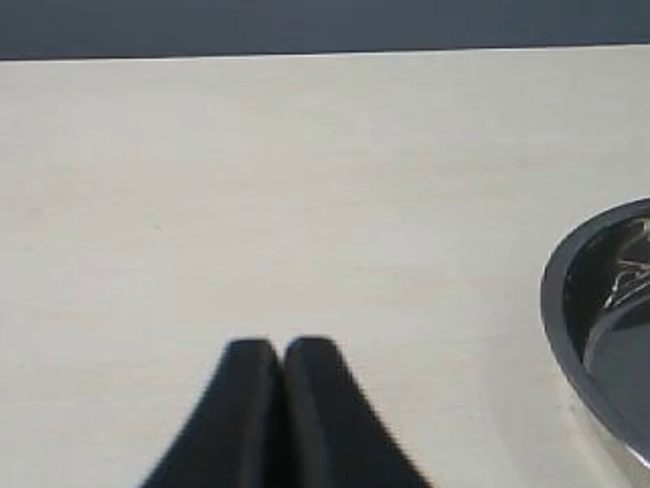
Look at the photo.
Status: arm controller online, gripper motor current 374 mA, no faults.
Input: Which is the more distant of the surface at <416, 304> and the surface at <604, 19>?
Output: It would be the surface at <604, 19>.
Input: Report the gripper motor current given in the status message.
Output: 374 mA
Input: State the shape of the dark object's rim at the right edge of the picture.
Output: Curved, like part of a circle.
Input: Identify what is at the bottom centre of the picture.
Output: It is a pair of black gripper fingers, held close together.
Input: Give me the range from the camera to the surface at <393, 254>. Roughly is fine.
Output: I'd say 19 inches.
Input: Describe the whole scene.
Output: A pale, light-coloured surface fills most of the view, with a dark grey band beyond its far edge. A dark, round-rimmed container with a shiny inside is partly visible at the right. Two blurry black gripper fingers, close together, reach up from the bottom.
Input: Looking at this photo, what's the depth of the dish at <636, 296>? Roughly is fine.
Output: Its depth is about 19 inches.
